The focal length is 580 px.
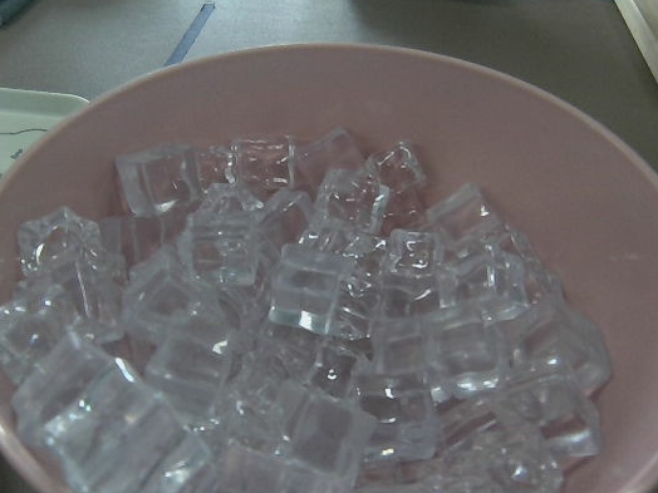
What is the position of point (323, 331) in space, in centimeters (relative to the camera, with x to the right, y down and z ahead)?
(-0.2, 2.7, 18.3)

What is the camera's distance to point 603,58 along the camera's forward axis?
1.456 feet

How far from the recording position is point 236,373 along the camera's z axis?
16.9 cm

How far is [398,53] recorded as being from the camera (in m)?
0.228

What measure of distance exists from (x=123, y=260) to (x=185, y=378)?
2.19 inches

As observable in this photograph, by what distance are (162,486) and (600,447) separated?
0.111 m

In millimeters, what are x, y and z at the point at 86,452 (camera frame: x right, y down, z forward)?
(-51, 43, 119)

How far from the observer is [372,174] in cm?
23.7

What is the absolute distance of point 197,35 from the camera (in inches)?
17.90

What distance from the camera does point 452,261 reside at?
20.5 centimetres

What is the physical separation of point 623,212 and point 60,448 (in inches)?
6.93

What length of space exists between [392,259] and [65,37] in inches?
14.69

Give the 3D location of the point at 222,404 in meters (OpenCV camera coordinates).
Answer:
(-0.028, 0.042, 0.152)

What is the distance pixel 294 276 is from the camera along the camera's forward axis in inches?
7.58

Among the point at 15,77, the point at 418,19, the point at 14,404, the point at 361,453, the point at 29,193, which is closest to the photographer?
the point at 14,404

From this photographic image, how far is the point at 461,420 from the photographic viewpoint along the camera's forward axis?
0.540 feet

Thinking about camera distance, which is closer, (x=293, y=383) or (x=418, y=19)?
(x=293, y=383)

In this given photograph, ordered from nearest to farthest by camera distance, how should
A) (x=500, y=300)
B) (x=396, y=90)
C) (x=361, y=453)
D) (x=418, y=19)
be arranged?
(x=361, y=453) < (x=500, y=300) < (x=396, y=90) < (x=418, y=19)

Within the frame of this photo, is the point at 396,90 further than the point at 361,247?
Yes

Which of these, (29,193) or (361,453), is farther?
(29,193)

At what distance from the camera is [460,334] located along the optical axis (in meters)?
0.179

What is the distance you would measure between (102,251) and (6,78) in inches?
11.49

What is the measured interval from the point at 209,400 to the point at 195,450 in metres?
0.024
